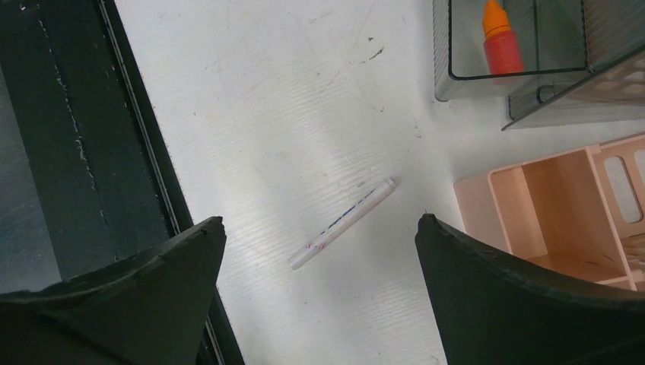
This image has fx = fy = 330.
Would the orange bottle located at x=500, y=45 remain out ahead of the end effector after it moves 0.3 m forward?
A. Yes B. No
B
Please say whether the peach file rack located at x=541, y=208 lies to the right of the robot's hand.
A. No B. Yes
B
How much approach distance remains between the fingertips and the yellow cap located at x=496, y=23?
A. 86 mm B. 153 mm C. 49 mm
B
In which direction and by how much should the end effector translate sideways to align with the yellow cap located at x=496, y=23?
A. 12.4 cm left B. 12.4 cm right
B
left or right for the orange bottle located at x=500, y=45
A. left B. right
B
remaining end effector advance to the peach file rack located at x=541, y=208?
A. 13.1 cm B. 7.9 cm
B
